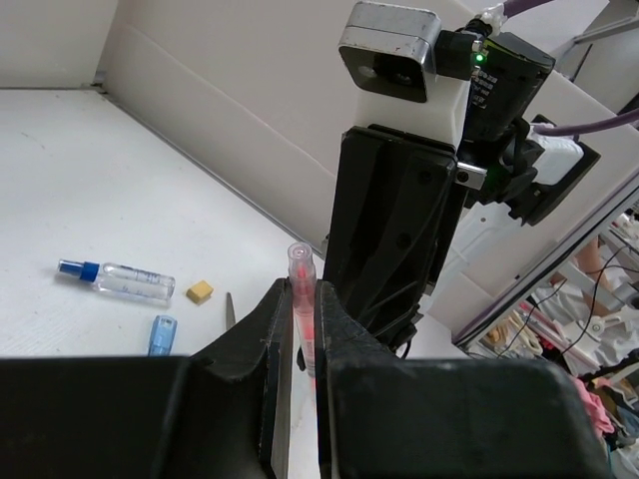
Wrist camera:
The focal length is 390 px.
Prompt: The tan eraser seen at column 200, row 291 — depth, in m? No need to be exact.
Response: 0.54

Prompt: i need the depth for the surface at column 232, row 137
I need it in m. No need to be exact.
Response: 0.87

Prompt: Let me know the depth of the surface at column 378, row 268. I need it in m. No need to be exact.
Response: 0.20

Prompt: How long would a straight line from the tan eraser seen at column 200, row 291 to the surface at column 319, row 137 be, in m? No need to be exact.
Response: 0.44

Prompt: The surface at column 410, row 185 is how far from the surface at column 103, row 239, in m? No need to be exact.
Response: 0.49

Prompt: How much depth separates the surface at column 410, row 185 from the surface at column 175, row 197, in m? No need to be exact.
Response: 0.52

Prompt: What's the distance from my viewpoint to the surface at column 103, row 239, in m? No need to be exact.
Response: 0.53

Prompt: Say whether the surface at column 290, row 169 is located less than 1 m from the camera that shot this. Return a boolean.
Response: True

